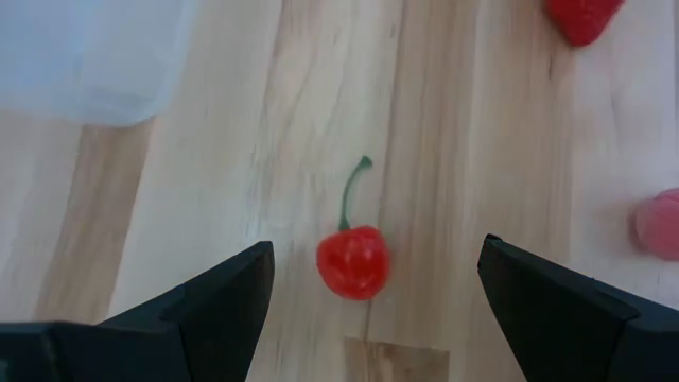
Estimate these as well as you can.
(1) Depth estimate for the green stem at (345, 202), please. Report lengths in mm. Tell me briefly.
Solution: Seen from the camera, the green stem at (345, 202) lies at a depth of 138 mm.
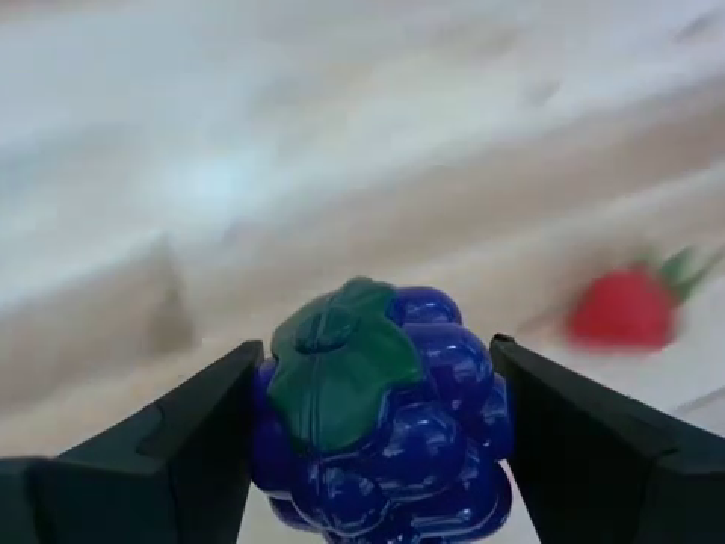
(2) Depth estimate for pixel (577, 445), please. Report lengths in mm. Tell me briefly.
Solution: Seen from the camera, pixel (577, 445) lies at a depth of 73 mm.
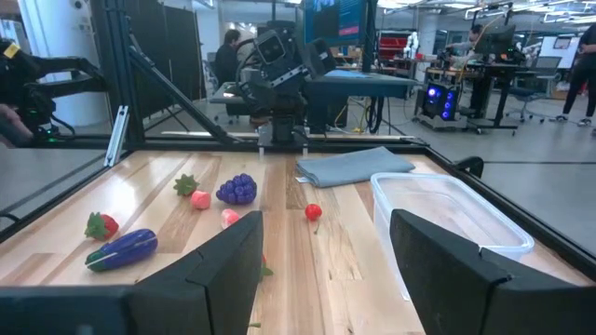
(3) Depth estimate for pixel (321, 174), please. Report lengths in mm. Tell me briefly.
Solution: Seen from the camera, pixel (321, 174) lies at a depth of 601 mm.
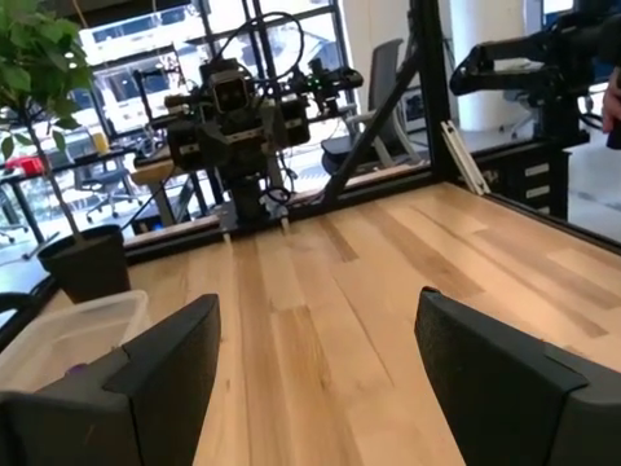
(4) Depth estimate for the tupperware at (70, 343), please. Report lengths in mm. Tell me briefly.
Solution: Seen from the camera, the tupperware at (70, 343) lies at a depth of 399 mm.
